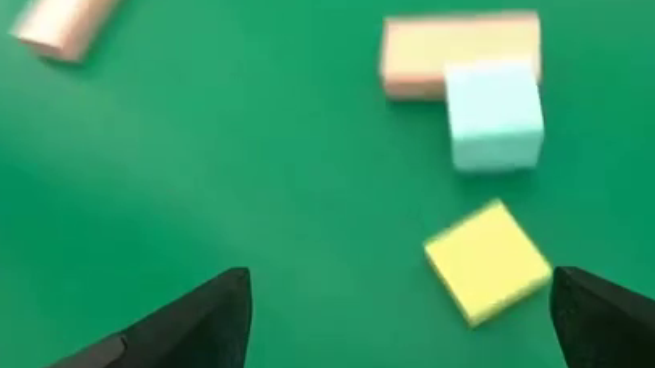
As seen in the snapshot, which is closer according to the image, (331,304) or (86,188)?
(331,304)

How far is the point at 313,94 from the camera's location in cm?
22.5

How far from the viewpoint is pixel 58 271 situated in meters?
0.22

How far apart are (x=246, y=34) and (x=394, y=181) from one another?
10.6 centimetres

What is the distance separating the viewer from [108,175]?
9.17 inches

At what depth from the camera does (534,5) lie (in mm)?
217

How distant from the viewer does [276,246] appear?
200 millimetres

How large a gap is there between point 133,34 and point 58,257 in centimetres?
11.5

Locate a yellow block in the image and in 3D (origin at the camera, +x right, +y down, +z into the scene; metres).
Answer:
(488, 260), at (0.051, 0.024, 0.162)

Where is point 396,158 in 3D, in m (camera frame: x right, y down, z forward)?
(0.027, -0.010, 0.203)

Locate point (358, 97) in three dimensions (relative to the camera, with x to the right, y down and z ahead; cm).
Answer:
(1.3, -3.6, 21.9)

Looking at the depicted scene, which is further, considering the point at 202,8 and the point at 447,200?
the point at 202,8

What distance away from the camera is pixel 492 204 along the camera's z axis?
187mm

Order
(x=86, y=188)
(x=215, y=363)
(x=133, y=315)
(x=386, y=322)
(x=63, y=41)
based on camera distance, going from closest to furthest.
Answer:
1. (x=215, y=363)
2. (x=386, y=322)
3. (x=133, y=315)
4. (x=86, y=188)
5. (x=63, y=41)

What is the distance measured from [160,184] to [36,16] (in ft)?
0.39

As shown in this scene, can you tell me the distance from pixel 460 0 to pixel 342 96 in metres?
0.07

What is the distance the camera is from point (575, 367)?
93 millimetres

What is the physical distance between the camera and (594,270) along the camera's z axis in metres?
0.17
